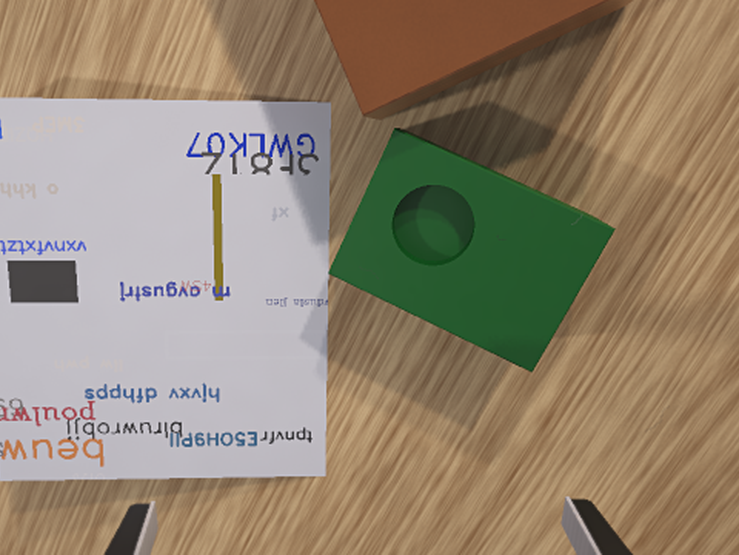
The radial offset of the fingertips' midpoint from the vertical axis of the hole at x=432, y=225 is 50 millimetres.
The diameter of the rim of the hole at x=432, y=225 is 23 millimetres.
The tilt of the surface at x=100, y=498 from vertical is 90°.
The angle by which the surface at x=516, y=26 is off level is 0°.
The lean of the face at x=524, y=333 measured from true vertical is 90°.
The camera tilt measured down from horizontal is 76°.
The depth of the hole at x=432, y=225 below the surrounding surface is 7 millimetres.
